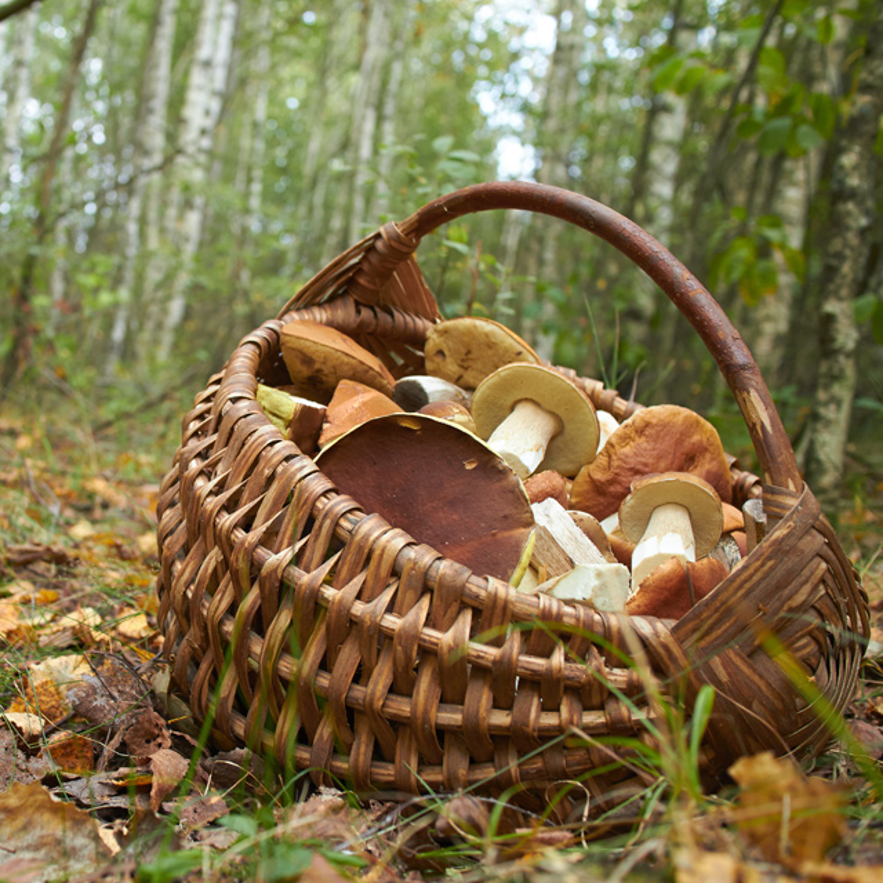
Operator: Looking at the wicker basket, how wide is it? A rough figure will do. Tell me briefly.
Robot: Maybe 14 inches.
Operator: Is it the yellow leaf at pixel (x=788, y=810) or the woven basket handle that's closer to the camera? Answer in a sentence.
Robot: It looks like the yellow leaf is nearer.
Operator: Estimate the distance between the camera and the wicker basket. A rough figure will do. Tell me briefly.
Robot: Roughly 19 inches from the viewpoint.
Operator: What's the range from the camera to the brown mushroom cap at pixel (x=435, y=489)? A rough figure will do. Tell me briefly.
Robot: Estimated at 23 inches.
